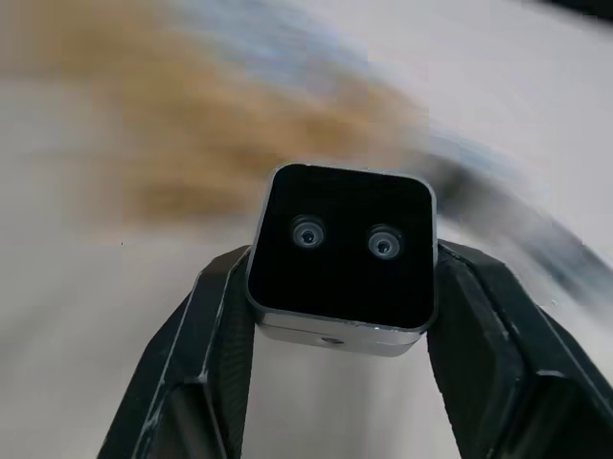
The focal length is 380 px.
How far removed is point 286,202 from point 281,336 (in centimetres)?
3.4

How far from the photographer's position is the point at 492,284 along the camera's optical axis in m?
0.070

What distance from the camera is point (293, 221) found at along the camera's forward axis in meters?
0.092

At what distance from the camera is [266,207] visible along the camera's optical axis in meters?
0.094

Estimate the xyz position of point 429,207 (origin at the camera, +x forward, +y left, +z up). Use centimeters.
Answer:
(9.2, -3.1, 0.4)

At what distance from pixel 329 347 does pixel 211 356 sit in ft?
0.149

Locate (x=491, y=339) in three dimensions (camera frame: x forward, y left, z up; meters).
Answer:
(0.061, -0.031, -0.018)

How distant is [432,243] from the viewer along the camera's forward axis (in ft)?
0.286

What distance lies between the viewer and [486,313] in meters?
0.065

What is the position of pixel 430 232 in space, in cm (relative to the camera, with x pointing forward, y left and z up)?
(8.9, -3.0, -0.1)

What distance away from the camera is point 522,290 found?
6.9 cm

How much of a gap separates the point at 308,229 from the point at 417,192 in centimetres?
2.8

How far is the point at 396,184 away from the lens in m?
0.094

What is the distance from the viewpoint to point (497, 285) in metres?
0.070

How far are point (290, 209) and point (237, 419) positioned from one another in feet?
0.154

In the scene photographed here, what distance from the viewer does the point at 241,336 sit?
0.078 meters
